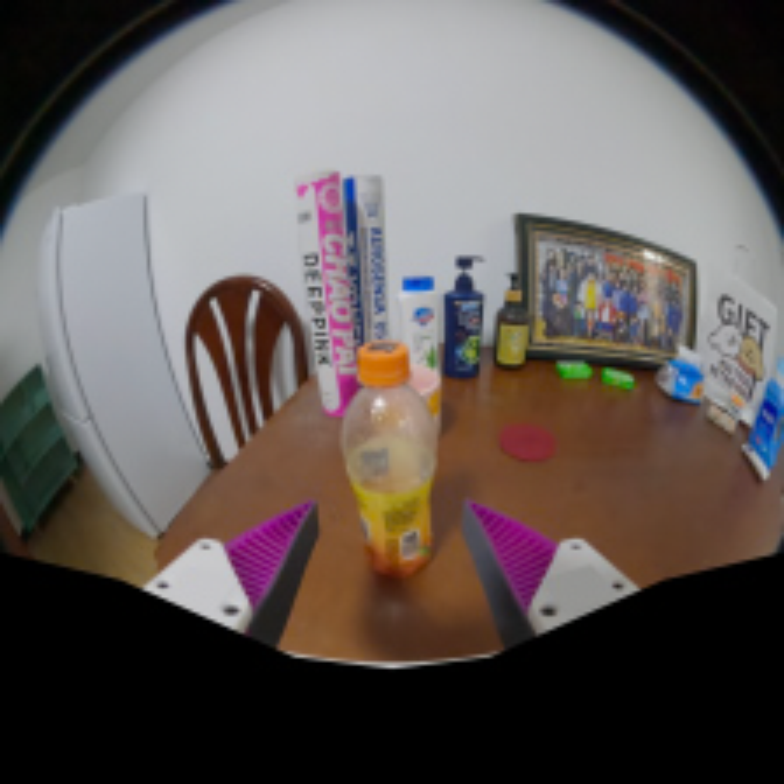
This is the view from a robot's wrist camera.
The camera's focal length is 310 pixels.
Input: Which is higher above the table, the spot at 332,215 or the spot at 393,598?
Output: the spot at 332,215
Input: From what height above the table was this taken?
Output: 27 centimeters
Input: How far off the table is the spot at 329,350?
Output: 12 centimeters
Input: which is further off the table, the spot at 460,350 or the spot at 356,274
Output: the spot at 356,274
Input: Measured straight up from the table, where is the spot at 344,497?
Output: 0 centimeters
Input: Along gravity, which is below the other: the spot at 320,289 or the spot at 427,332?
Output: the spot at 427,332
